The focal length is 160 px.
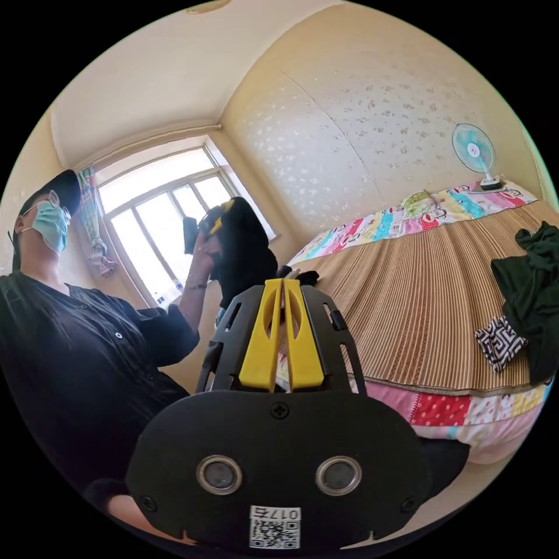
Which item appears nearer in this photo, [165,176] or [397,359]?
[397,359]

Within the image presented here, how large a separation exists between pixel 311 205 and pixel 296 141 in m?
0.742

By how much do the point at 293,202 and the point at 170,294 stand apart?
1.712 metres

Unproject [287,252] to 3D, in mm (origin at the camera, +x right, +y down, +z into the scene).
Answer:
(94, -417, 2034)

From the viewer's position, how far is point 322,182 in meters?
1.449

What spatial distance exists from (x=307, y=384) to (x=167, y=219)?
2.038 m

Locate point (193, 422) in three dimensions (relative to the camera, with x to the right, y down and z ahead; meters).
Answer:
(-0.028, 0.045, 0.038)

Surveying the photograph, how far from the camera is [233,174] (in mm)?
1775

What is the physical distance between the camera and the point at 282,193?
183.0cm

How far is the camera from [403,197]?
1046 mm

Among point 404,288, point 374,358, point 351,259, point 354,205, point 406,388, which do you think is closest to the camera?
point 406,388

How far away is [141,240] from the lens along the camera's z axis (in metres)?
1.310

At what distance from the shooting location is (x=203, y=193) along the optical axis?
171.9 cm

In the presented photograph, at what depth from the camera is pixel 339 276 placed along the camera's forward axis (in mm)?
745

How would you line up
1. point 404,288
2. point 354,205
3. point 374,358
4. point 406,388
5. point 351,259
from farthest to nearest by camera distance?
point 354,205 → point 351,259 → point 404,288 → point 374,358 → point 406,388

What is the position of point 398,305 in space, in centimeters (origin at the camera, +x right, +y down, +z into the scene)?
(33.4, 5.5, 38.9)

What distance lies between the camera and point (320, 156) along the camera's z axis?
128.6 centimetres

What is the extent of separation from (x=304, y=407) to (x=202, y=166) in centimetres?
252.2

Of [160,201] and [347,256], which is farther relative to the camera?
[160,201]

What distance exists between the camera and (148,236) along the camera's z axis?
4.426 feet

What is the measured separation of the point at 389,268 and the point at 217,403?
2.275 feet

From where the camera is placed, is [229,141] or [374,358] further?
[229,141]
